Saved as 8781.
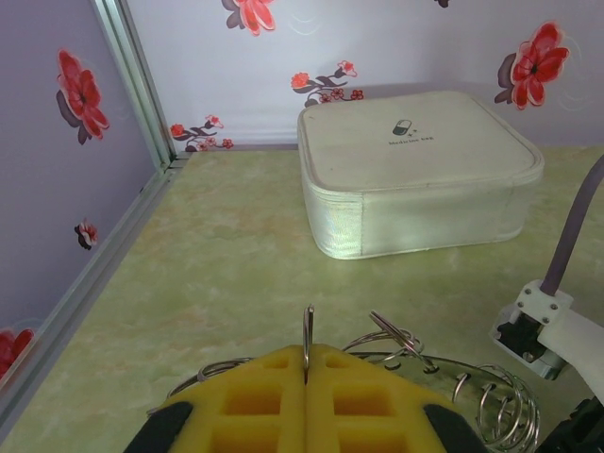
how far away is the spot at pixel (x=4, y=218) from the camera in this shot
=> around 39.7 cm
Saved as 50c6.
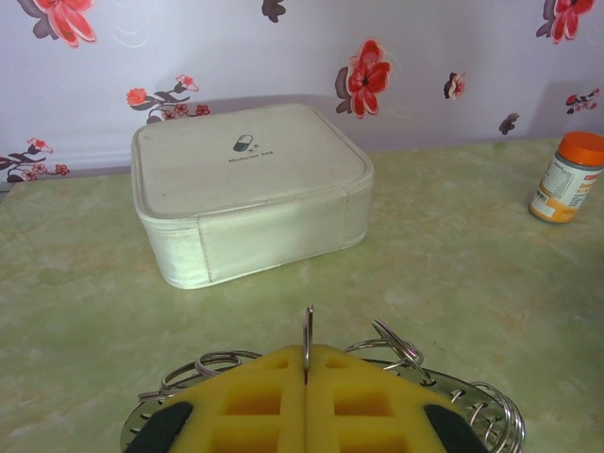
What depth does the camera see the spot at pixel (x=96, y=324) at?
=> around 35.8 cm
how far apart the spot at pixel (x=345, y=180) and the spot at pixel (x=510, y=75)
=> around 43.0 cm
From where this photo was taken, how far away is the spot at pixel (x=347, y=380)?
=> around 7.2 cm
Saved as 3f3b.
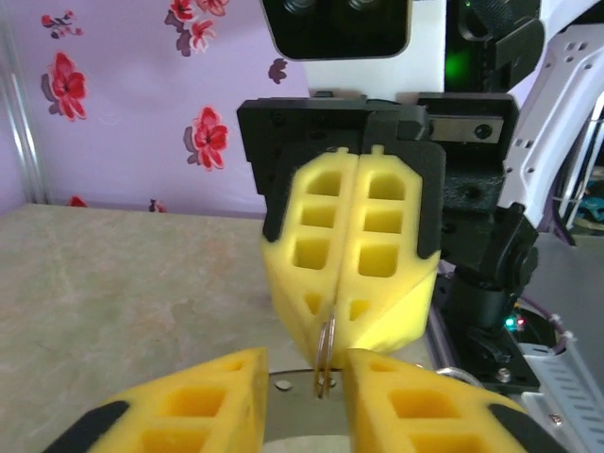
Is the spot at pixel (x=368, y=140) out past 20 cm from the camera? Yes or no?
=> no
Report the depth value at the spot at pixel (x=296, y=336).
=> around 10.2 cm
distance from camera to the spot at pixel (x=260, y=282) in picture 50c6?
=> around 40.3 cm
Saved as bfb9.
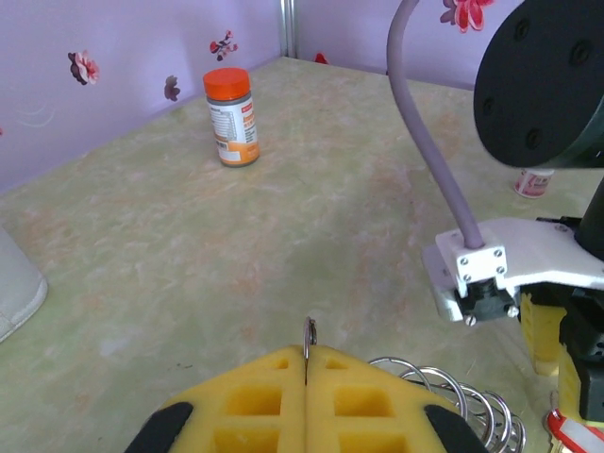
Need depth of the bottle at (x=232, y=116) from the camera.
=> around 42.7 cm
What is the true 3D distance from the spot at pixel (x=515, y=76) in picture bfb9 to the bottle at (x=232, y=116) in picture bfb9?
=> around 34.3 cm
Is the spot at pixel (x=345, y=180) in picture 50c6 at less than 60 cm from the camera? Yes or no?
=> yes
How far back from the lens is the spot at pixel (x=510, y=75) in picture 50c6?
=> around 61.8 cm
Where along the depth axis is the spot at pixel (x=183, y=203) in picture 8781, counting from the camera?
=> around 53.7 cm
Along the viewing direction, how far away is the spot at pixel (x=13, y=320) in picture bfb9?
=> around 29.9 cm
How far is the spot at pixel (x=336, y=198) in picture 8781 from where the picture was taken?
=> around 37.3 cm
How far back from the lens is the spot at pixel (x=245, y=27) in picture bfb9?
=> around 71.9 cm
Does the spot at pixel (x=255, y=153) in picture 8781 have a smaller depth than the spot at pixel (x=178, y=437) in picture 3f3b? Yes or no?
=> no
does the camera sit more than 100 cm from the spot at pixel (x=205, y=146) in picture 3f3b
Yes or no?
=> no
